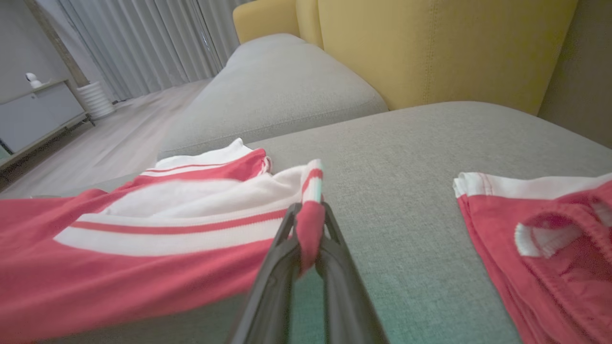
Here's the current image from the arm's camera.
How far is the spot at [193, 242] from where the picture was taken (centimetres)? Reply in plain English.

Along the camera's viewing axis, the spot at [193, 242] is 14.9 cm out.

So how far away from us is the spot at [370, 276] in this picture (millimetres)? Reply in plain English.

The spot at [370, 276] is at a depth of 145 mm.

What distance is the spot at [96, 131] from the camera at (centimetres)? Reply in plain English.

From where the picture was taken, the spot at [96, 131] is about 221.2 cm away.

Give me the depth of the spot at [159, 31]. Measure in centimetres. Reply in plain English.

Along the camera's viewing axis, the spot at [159, 31] is 285.4 cm out.

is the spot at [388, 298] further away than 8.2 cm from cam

Yes

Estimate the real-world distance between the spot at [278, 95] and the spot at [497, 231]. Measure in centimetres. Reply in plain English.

Straight-line distance, the spot at [278, 95] to the spot at [497, 231]: 52.3 cm.

